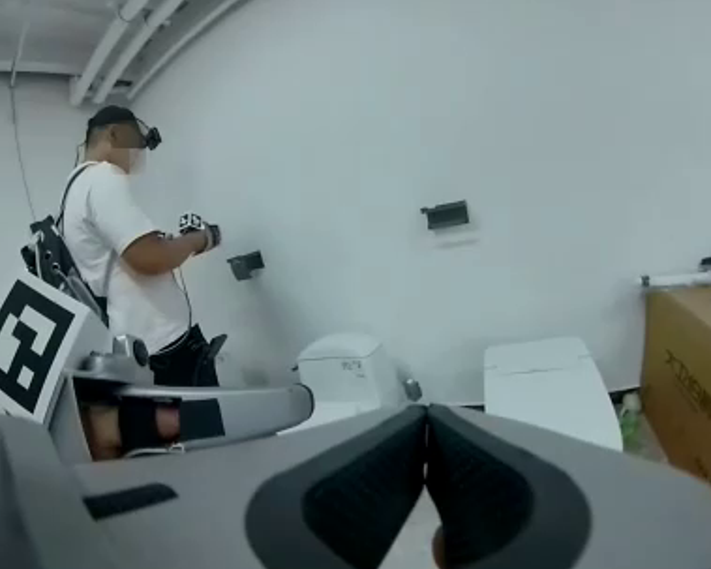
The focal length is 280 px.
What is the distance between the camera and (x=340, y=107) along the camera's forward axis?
1134 mm

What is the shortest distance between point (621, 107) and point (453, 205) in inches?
30.62

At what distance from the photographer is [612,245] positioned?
80.0 centimetres

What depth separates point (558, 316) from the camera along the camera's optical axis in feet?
3.225

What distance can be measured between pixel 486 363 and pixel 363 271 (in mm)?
683

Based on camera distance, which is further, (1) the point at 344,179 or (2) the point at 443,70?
(1) the point at 344,179

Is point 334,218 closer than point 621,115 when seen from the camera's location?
No

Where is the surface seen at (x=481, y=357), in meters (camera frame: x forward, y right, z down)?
(1.199, 0.569, 0.349)

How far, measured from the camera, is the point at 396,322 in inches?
52.43

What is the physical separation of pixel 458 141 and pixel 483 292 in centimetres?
62.8

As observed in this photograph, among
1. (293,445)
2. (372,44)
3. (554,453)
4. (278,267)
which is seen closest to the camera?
(554,453)

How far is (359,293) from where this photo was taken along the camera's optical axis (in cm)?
137.4

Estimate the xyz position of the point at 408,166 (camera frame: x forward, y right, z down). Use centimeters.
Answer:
(108.5, 20.1, -48.5)

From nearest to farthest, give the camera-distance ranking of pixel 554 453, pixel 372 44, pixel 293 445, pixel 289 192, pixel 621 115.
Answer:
pixel 554 453 < pixel 293 445 < pixel 621 115 < pixel 372 44 < pixel 289 192

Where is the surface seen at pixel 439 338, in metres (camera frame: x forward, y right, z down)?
(1.260, 0.385, 0.258)

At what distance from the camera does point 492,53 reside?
79.4 centimetres

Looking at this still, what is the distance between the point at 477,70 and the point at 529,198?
546mm

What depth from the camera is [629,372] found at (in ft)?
2.916

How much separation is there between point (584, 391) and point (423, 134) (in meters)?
1.099

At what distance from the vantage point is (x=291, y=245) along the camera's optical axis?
1.466m

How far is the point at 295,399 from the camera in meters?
0.156

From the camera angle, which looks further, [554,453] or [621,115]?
[621,115]

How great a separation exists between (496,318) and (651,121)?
3.435 feet
